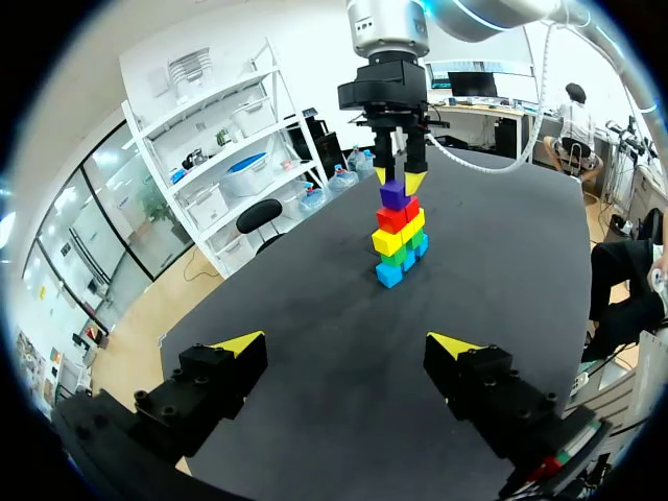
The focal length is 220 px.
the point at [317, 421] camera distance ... 22.1 cm.
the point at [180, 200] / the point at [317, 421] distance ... 184.9 cm.
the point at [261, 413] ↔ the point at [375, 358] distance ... 18.7 cm.
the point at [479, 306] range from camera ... 27.3 cm.
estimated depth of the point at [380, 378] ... 24.7 cm.
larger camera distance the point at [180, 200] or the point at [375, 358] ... The point at [180, 200].
